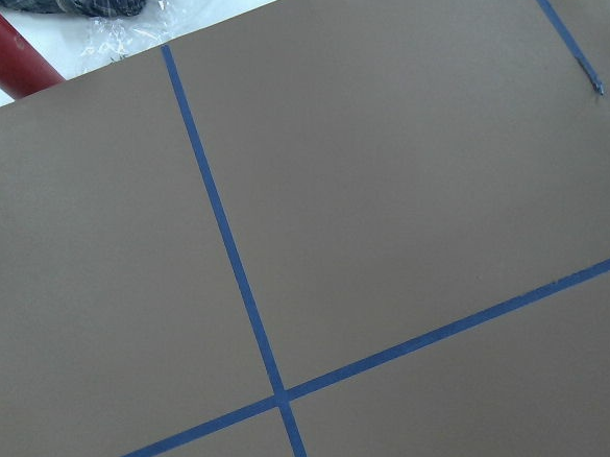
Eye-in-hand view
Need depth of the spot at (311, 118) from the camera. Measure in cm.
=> 50.4 cm
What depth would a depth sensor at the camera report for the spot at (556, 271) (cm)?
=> 43.7 cm
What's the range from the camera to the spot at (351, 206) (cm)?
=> 47.3 cm
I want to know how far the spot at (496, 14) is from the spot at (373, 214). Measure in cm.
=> 26.4 cm
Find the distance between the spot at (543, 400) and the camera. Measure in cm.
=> 40.9 cm
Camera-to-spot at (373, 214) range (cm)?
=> 46.9 cm
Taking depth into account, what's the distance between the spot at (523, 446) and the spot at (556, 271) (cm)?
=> 15.4 cm
